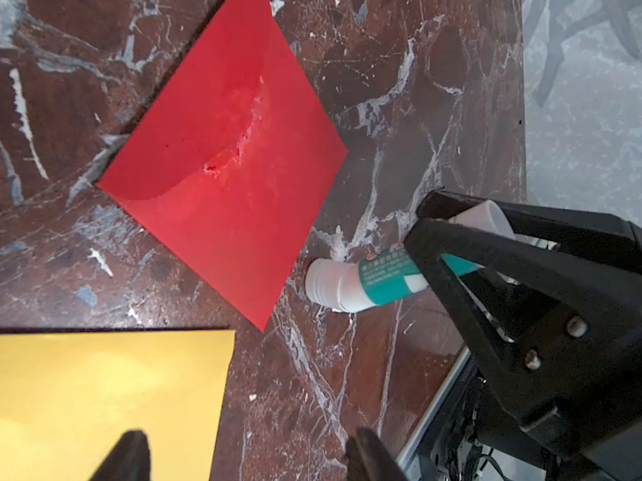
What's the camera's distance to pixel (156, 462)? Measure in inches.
It's roughly 6.7 in from the lens.

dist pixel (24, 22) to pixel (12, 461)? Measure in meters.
It comes to 0.126 m.

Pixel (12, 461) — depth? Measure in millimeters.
Its depth is about 125 mm.

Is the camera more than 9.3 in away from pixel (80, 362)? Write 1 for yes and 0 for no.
0

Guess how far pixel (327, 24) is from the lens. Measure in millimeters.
231 mm.

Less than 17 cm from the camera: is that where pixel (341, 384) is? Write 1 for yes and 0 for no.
0

